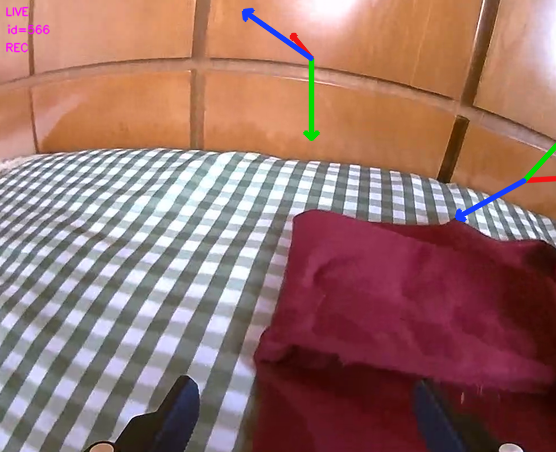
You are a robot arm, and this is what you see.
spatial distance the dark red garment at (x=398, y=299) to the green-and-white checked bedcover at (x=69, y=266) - 0.285 m.
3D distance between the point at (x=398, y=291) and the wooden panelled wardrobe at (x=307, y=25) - 0.367 m.
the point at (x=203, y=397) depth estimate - 0.191 m.
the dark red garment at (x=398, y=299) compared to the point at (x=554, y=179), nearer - The dark red garment at (x=398, y=299).
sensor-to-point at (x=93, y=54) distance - 0.475 m.
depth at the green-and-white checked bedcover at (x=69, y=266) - 0.284 m.
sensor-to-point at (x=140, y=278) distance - 0.278 m.
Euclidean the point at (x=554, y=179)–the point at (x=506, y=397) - 0.423 m.
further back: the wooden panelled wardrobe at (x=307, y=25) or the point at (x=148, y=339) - The wooden panelled wardrobe at (x=307, y=25).
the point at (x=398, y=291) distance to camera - 0.247 m.
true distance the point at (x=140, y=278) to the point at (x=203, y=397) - 0.127 m.
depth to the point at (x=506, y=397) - 0.187 m.
